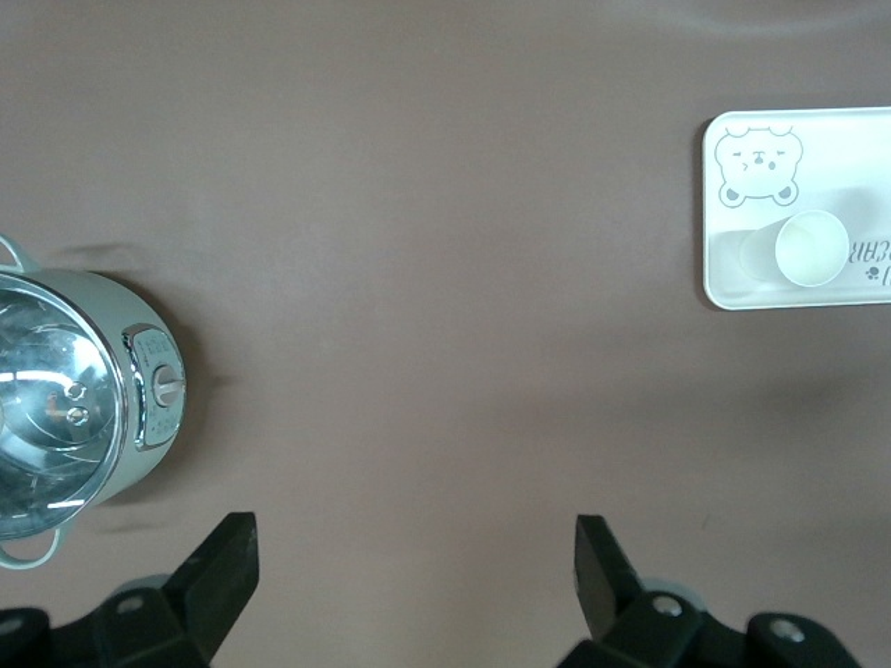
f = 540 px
(1) From this photo, how wide is the white cup at x=799, y=249?
1: 17.6 cm
2: 10.8 cm
3: 6.6 cm
Solution: 3: 6.6 cm
(2) How much distance separates the camera from the cream bear-printed tray at x=774, y=166?
1: 89.7 cm
2: 61.2 cm
Solution: 2: 61.2 cm
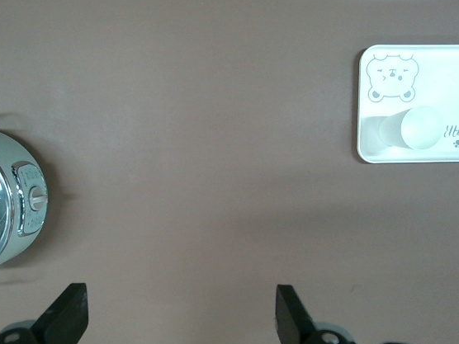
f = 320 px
(3) How much distance separates the camera from the cream bear tray at x=410, y=84?
1: 31.5 cm
2: 118.8 cm
3: 230.7 cm
4: 61.1 cm
Solution: 4: 61.1 cm
